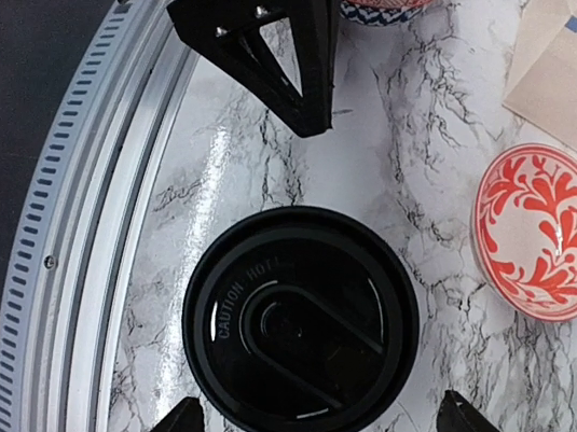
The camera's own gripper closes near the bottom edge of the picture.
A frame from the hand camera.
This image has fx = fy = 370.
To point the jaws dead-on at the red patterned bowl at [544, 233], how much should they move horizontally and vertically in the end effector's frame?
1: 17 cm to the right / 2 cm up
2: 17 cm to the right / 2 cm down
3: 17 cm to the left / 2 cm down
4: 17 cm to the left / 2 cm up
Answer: 2
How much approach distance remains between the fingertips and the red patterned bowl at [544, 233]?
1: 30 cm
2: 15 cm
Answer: 2
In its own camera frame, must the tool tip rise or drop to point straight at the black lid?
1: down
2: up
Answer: 2
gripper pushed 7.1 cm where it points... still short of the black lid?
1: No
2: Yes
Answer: 1
